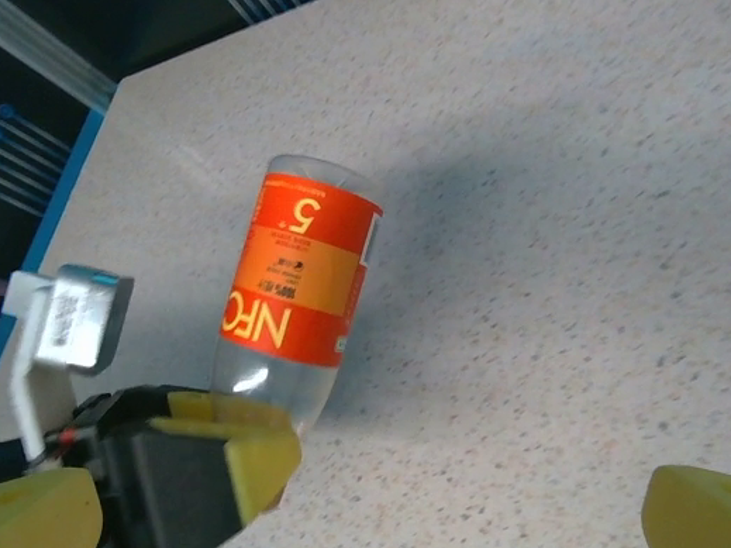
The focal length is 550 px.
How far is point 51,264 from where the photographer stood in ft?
2.254

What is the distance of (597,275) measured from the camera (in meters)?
0.308

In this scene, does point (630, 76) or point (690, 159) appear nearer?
point (690, 159)

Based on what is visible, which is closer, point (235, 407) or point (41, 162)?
point (235, 407)

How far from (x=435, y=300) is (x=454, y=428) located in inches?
3.30

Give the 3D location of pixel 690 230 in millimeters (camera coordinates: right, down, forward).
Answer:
(172, -23, 291)

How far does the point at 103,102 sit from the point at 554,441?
2.688 feet

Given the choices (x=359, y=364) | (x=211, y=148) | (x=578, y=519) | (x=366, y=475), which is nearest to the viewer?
(x=578, y=519)

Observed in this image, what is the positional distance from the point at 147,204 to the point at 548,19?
0.443 meters

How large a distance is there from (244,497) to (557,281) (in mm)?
208

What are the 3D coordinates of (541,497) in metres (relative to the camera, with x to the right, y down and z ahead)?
(0.089, 0.114, 0.275)

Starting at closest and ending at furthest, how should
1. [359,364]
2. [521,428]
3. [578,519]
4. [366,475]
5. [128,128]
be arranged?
[578,519], [521,428], [366,475], [359,364], [128,128]

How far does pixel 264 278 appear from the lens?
0.233m

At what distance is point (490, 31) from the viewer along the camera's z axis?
17.07 inches

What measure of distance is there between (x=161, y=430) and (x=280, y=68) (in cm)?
45.8

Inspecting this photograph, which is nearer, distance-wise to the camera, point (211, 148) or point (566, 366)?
point (566, 366)

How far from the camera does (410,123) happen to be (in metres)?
0.439

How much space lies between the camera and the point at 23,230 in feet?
2.478

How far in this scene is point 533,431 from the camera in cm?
29.2

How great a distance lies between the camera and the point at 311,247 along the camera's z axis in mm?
233

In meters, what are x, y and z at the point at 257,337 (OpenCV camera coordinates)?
(-0.046, 0.027, 0.231)

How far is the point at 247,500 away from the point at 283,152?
36.3 cm

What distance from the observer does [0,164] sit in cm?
73.5
